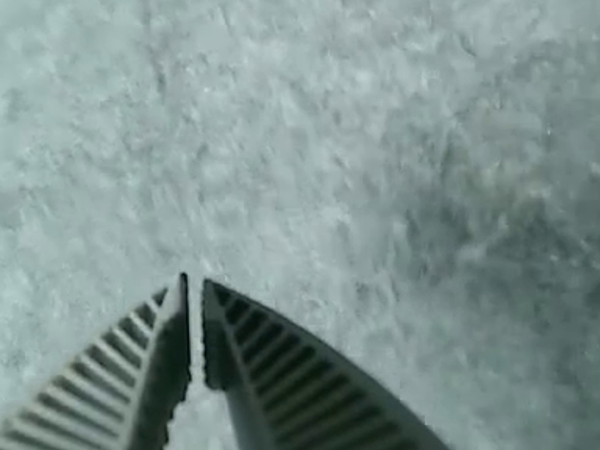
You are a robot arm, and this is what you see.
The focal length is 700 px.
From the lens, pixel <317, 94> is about 236 millimeters away.
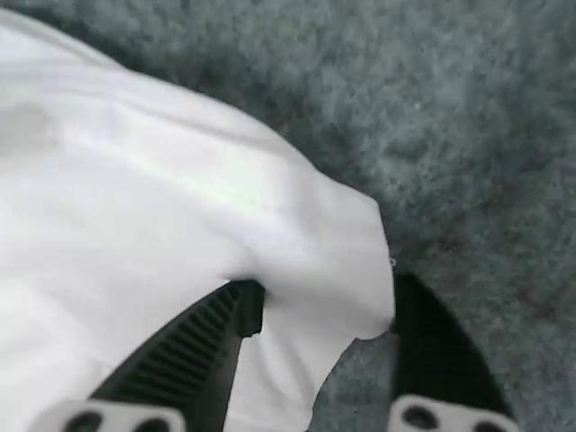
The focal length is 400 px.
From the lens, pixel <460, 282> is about 115 millimeters away.
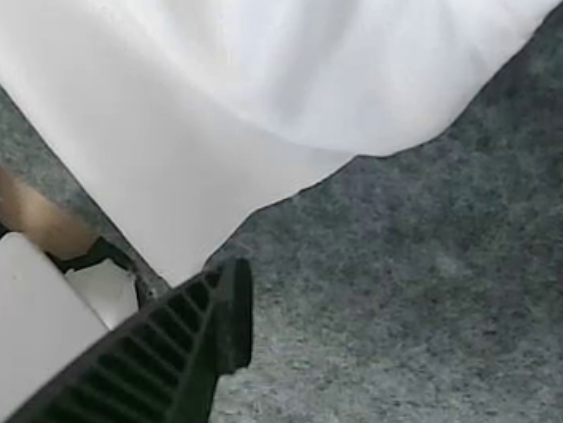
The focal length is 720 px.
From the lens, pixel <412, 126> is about 152 millimeters away.
